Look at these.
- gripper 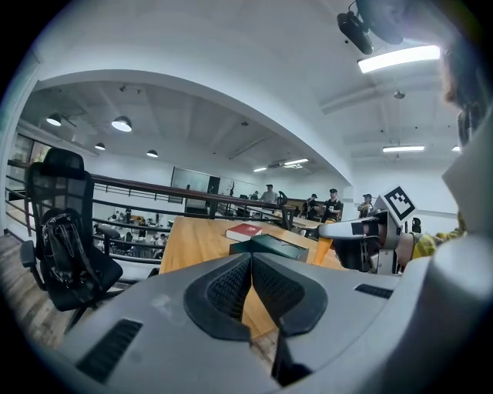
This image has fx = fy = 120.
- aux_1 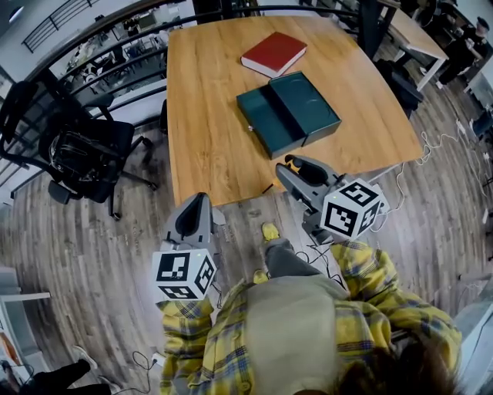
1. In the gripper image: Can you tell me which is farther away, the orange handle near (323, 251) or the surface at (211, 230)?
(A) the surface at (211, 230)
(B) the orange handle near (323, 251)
A
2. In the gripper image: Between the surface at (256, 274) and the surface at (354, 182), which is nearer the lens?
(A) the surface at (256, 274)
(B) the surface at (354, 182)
A
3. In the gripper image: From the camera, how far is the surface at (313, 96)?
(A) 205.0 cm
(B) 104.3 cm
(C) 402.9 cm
A
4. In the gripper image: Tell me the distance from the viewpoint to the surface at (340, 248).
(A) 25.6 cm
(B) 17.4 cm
B
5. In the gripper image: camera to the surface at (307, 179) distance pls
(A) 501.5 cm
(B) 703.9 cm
A
